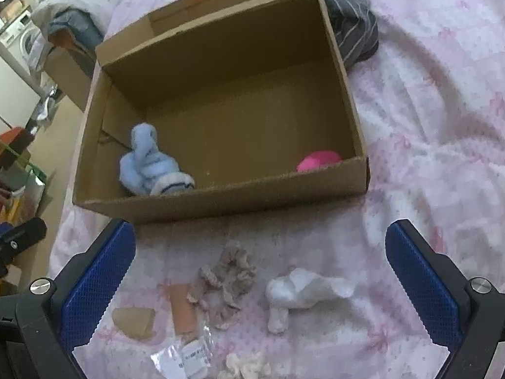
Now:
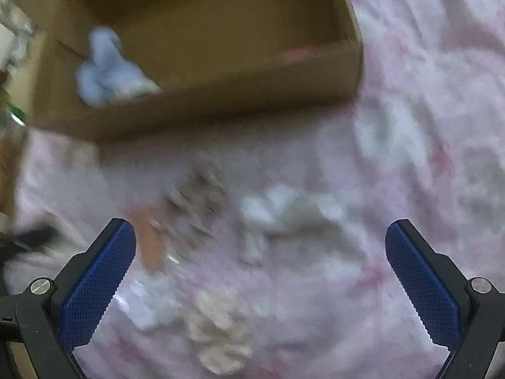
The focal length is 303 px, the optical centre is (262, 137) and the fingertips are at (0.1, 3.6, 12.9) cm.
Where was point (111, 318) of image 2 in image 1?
[143, 376]
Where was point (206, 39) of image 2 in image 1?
[234, 137]
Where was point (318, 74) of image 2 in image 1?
[332, 178]
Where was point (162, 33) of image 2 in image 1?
[194, 129]
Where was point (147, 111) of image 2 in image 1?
[186, 204]
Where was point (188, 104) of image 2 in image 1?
[220, 199]
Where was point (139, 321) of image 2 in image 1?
out of view
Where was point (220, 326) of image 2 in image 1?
out of view
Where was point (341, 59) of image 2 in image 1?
[350, 166]
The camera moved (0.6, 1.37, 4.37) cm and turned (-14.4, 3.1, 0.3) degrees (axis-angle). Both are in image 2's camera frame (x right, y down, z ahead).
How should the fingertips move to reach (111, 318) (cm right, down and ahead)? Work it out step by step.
Match in image 1: (143, 376)
Lens distortion: too large to triangulate
Estimated depth: about 19.3 cm
Right of the camera: about -12.5 cm
Down from the camera: about 14.9 cm
Offset = (right, down, depth) - fingertips = (-12.5, 14.9, 19.3) - (0.1, 3.6, 12.9) = (-12.6, 11.3, 6.4) cm
Between the fingers? no
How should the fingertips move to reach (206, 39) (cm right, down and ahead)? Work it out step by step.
Match in image 1: (234, 137)
Lens distortion: too large to triangulate
Estimated depth: about 29.2 cm
Right of the camera: about -5.7 cm
Down from the camera: about -9.9 cm
Offset = (right, down, depth) - fingertips = (-5.7, -9.9, 29.2) - (0.1, 3.6, 12.9) = (-5.8, -13.5, 16.3) cm
Between the fingers? no
